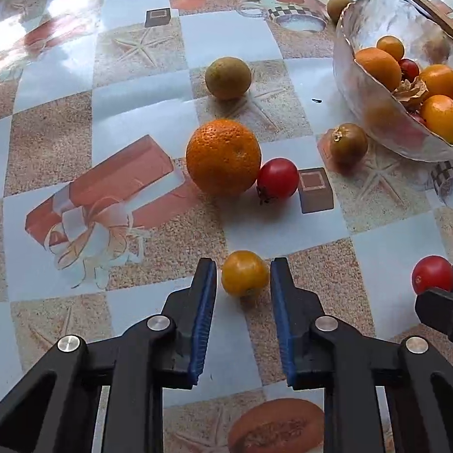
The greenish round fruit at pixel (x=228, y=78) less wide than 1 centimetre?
No

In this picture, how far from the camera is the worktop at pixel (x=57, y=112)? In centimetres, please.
16.5 centimetres or so.

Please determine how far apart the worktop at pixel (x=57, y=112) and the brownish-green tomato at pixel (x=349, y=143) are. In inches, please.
About 7.2 inches, straight-line.

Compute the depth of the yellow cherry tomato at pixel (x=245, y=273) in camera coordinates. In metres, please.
Its depth is about 0.126 metres.

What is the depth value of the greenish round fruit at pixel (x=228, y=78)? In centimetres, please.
It's about 16.1 centimetres away.

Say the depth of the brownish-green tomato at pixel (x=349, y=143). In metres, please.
0.156 metres, roughly.

